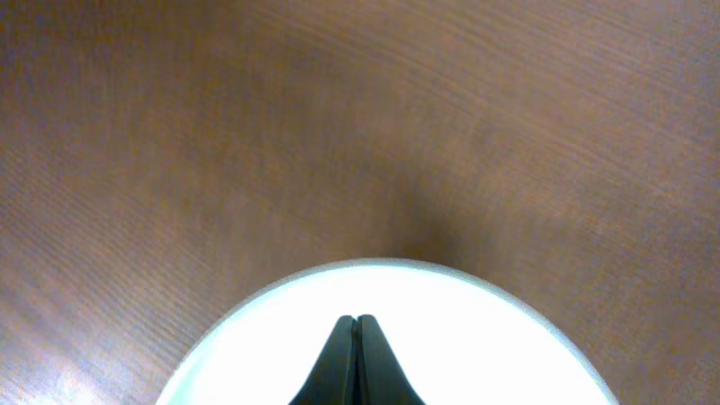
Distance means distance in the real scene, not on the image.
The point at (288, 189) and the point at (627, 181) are 13.3 cm apart.
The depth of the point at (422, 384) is 12.8 cm.
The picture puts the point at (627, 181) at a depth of 14.0 cm.
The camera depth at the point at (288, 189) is 14.8 cm.
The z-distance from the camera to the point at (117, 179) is 15.3 cm.
